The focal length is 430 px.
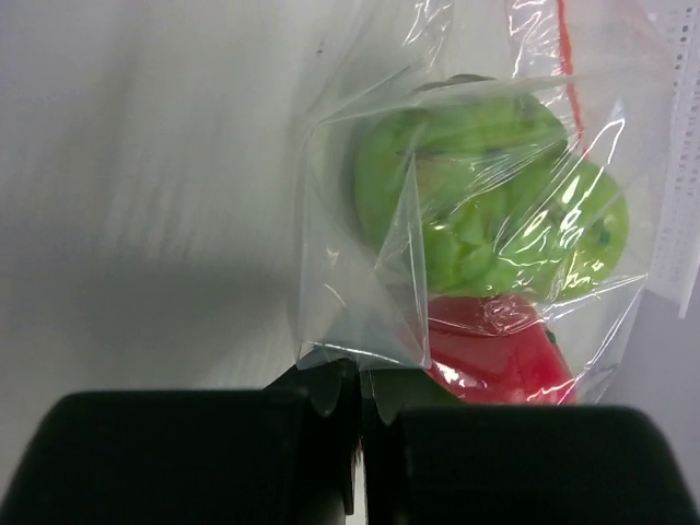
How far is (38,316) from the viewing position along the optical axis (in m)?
0.095

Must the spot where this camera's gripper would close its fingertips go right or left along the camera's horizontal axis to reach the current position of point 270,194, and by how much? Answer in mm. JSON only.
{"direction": "left", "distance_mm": 28}

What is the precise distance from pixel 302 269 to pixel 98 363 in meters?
0.067

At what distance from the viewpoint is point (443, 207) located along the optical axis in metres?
0.145

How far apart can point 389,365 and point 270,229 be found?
6.7 cm

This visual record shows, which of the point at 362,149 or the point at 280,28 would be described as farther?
the point at 362,149

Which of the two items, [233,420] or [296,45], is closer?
[233,420]

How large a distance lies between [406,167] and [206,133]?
65 mm

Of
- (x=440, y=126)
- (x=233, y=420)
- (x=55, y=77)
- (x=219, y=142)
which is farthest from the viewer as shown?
(x=440, y=126)

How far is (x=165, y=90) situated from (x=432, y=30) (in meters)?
0.125

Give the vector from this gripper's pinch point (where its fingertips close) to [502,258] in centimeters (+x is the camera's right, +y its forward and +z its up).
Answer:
(5.2, 0.4, 2.1)

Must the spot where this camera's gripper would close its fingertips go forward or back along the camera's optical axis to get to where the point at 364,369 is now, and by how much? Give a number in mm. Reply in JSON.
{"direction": "back", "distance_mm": 57}

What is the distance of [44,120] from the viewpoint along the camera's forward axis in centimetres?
8.9

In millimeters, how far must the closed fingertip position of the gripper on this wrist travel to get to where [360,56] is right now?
95

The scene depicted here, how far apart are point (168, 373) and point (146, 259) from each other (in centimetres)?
3.5

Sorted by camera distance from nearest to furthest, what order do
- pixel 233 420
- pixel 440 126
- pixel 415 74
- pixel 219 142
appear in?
pixel 233 420
pixel 219 142
pixel 440 126
pixel 415 74

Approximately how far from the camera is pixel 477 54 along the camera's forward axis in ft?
0.690

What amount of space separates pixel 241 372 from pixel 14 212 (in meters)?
0.079

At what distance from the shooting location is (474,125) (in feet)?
0.493

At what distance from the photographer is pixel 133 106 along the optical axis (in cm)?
10.1

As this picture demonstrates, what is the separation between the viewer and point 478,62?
21.3 cm

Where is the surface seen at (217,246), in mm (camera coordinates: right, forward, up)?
(-41, 126, 5)

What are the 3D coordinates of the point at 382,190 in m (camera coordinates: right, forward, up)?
(0.009, 0.146, 0.025)

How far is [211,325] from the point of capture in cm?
13.0

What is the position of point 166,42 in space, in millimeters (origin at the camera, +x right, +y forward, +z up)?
(-46, 104, 54)

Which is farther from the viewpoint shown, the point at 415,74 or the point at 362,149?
the point at 415,74

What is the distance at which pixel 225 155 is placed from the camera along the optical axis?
12.2 centimetres
